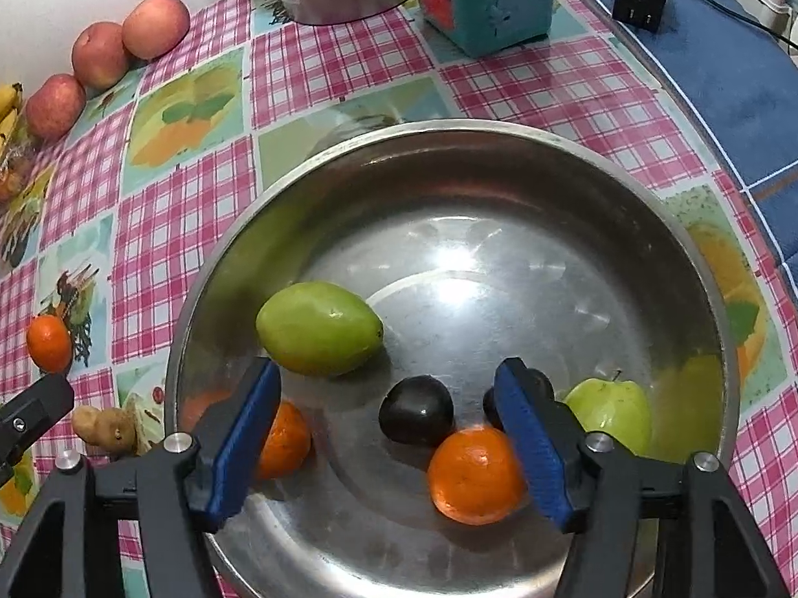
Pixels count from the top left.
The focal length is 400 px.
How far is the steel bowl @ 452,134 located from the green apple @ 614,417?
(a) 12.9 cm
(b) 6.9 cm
a
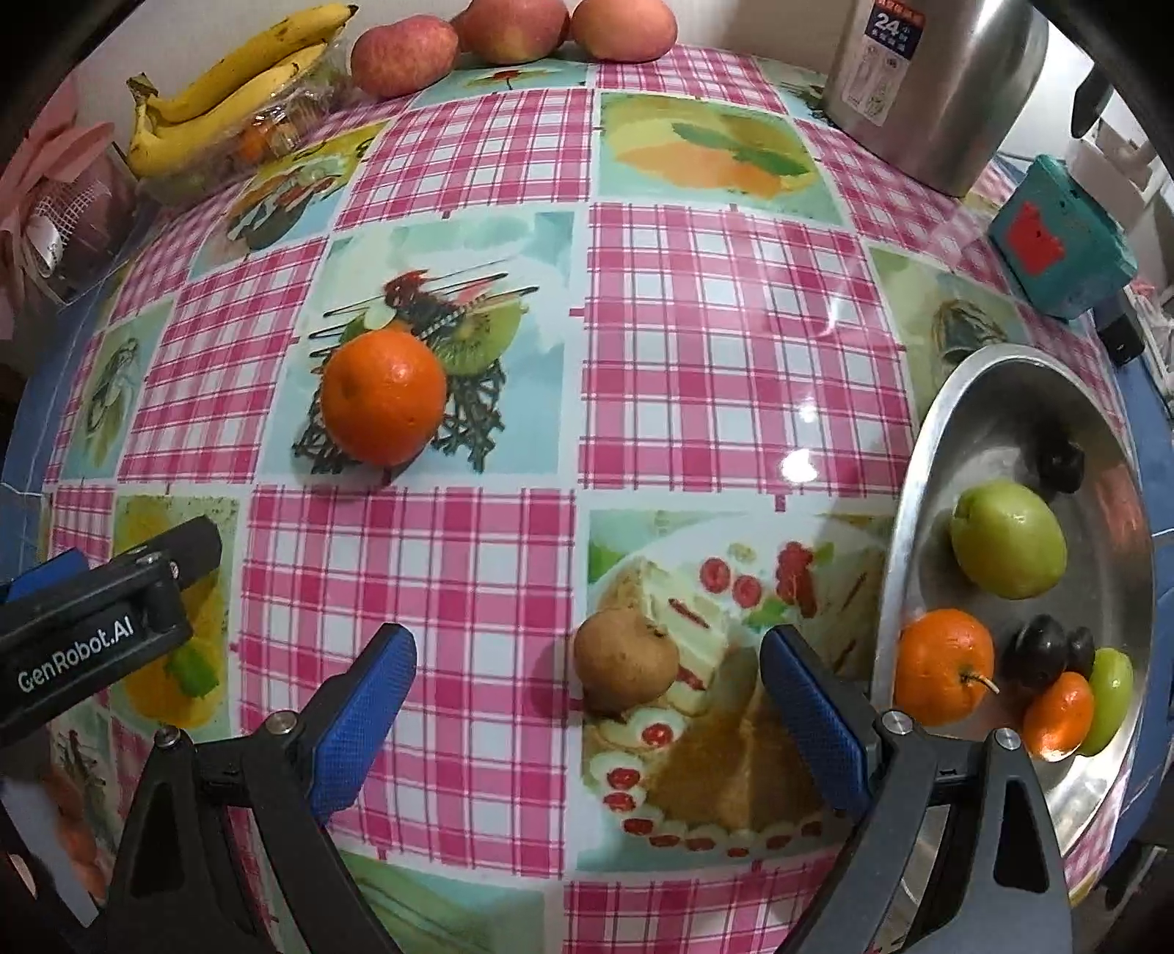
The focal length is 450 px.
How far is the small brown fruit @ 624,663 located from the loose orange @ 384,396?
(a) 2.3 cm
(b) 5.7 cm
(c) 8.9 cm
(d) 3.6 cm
c
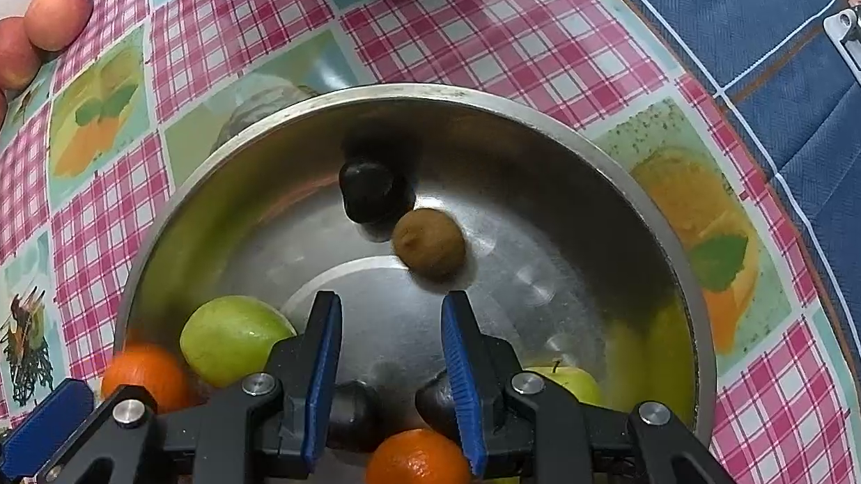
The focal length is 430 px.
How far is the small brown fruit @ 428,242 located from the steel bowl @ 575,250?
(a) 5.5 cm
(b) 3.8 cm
a
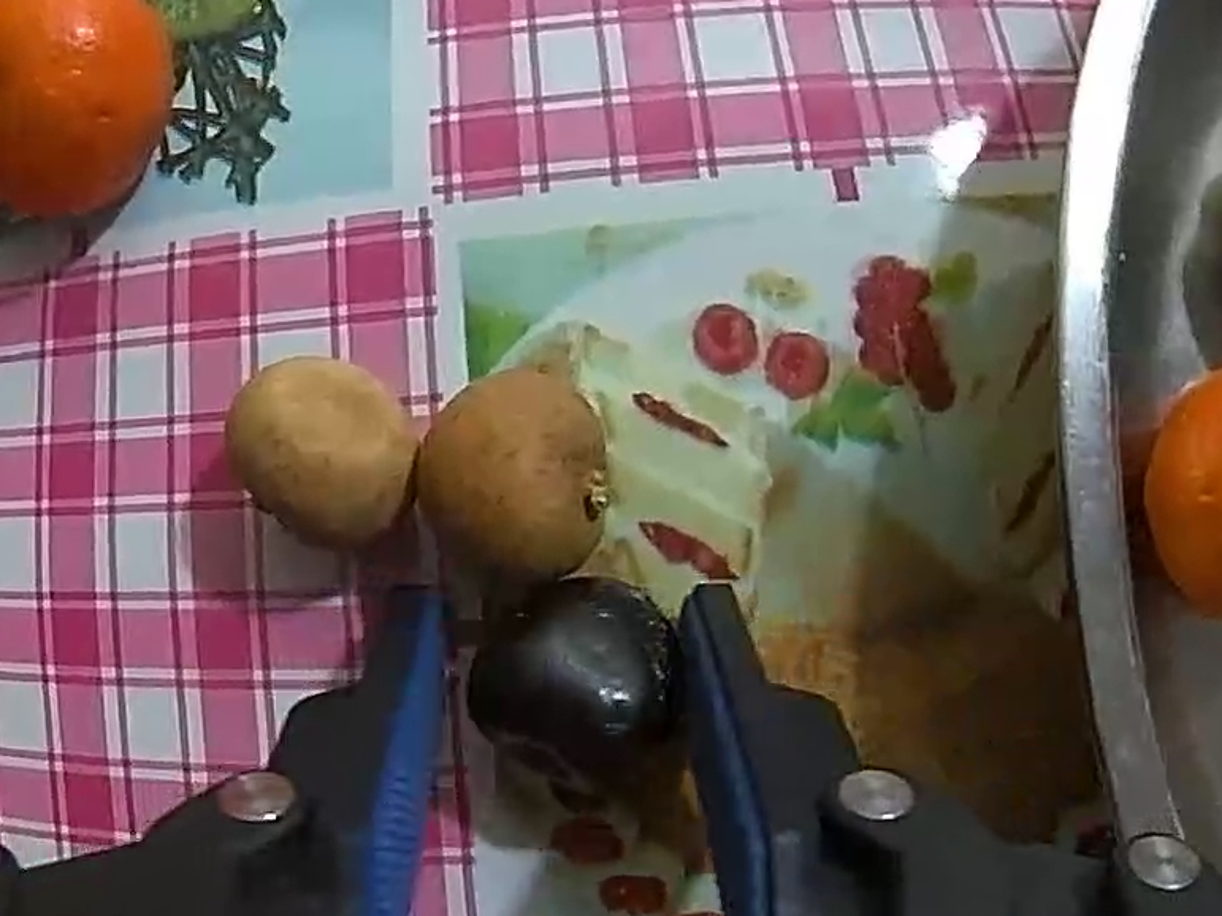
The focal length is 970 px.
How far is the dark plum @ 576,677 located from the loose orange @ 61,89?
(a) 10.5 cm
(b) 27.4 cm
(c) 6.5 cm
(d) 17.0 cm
a
